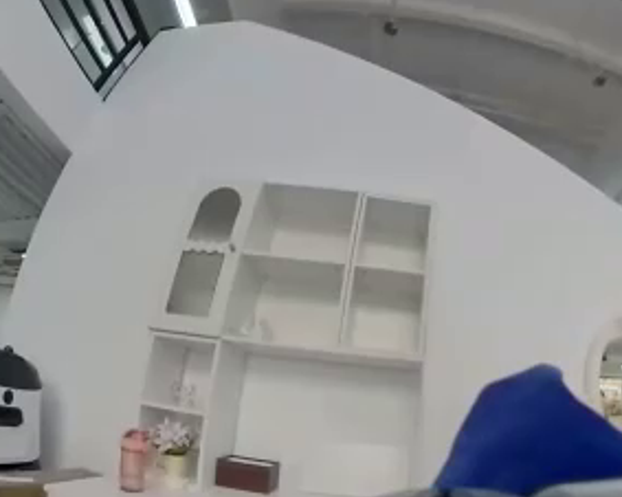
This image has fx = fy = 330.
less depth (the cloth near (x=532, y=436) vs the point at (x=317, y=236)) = cloth near (x=532, y=436)
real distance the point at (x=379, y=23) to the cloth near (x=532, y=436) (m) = 5.1
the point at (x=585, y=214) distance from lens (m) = 1.4
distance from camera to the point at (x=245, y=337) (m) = 1.1
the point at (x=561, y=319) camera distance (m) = 1.1
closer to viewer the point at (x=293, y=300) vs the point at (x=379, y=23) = point at (x=293, y=300)
